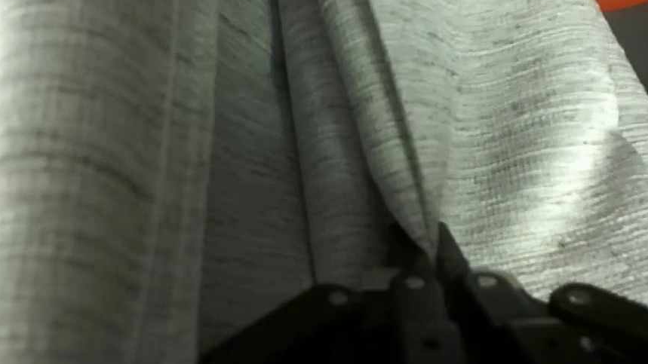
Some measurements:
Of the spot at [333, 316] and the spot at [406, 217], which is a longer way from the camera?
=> spot at [406, 217]
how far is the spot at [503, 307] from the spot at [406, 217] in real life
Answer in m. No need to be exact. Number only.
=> 0.04
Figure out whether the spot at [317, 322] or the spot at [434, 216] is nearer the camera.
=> spot at [317, 322]
